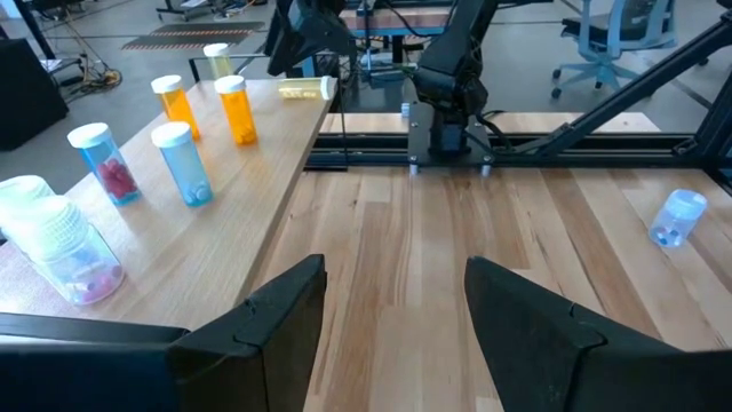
TCP to the white cap at (x=93, y=133) along tool axis = 17.5cm
move to the yellow bottle at (x=230, y=85) in tool frame = 13.4cm to the left, then 4.7cm up, then 25.0cm forward
tool-frame planar end effector move to the white cap at (x=93, y=133) = 21.3cm to the left, then 1.6cm up
